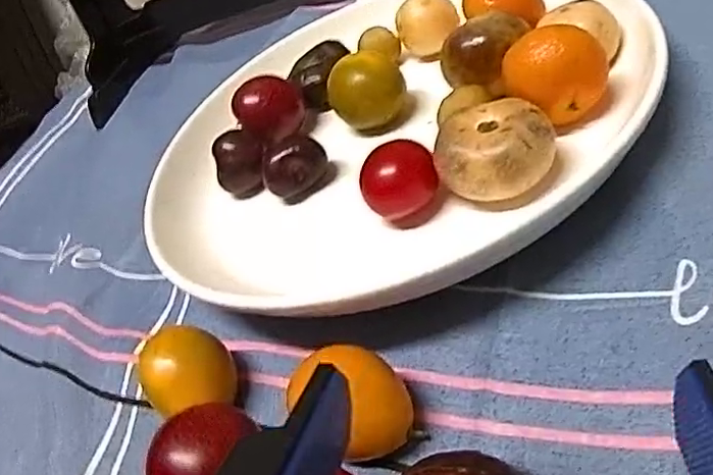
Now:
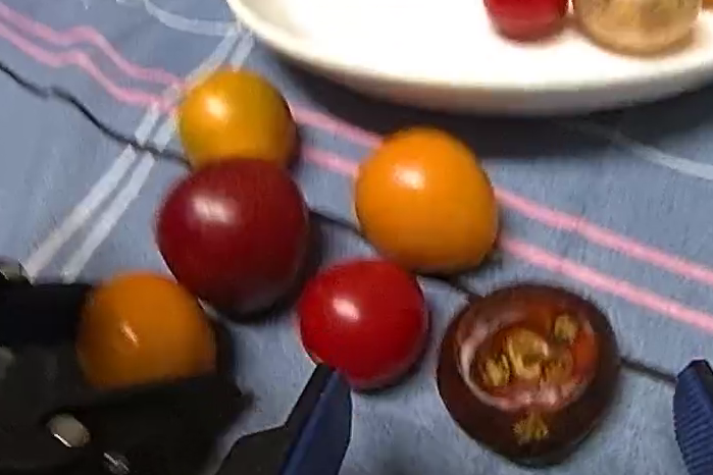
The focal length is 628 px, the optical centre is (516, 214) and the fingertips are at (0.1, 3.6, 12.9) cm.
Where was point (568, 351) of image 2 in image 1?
out of view
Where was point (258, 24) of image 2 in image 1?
[183, 281]
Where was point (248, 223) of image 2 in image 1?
[211, 461]
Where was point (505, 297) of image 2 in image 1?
[416, 473]
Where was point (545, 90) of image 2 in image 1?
[432, 271]
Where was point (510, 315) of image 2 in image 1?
out of view
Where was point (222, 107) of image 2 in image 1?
[168, 364]
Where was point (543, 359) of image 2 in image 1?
out of view
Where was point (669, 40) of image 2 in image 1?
[534, 180]
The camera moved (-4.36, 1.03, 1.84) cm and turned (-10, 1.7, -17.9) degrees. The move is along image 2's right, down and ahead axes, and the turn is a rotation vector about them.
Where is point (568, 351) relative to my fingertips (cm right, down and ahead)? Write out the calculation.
Same point in image 1: out of view, so can't triangulate
Depth ≈ 13.6 cm
Right of the camera = (x − centre x) × depth ÷ focal length = (568 − 516) × 13.6 ÷ 628 = 1.1 cm
Down from the camera = (y − centre y) × depth ÷ focal length = (351 − 214) × 13.6 ÷ 628 = 3.0 cm
From the fingertips = (right, down, depth) − fingertips = (1.1, 3.0, 13.6) − (0.1, 3.6, 12.9) = (1.0, -0.6, 0.7) cm
Between the fingers? maybe
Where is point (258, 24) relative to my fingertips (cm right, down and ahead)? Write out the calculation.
Same point in image 1: (183, 281)
Lens distortion: too large to triangulate
Depth ≈ 18.8 cm
Right of the camera ≈ -8.5 cm
Down from the camera ≈ -6.3 cm
From the fingertips = (right, down, depth) − fingertips = (-8.5, -6.3, 18.8) − (0.1, 3.6, 12.9) = (-8.6, -9.9, 5.9) cm
Between the fingers? no
